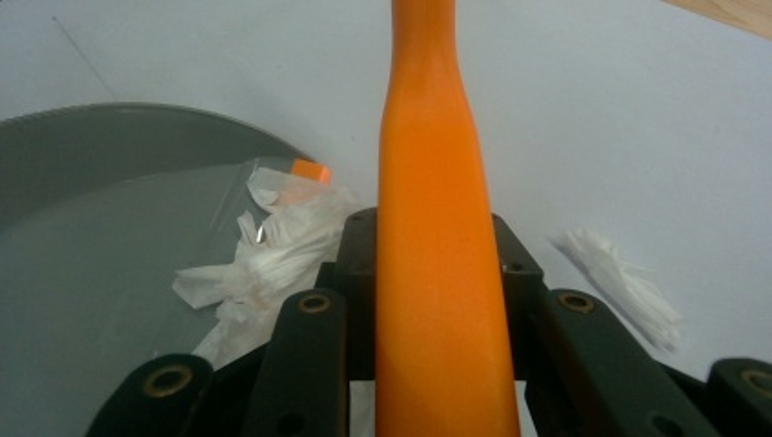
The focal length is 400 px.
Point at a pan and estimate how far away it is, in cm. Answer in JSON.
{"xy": [93, 239], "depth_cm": 16.9}
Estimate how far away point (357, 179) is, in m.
0.183
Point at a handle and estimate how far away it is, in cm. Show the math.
Pixel: (432, 226)
Edges: (378, 221), (490, 217)
Size in the image = √((490 - 378)² + (221 - 217)²) = 112 px
Physical size ≈ 2.3 cm
Depth = focal length · physical size / size in the image = 400 · 2.3 / 112 = 8.2 cm
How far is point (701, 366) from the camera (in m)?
0.134
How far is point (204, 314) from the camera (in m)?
0.150
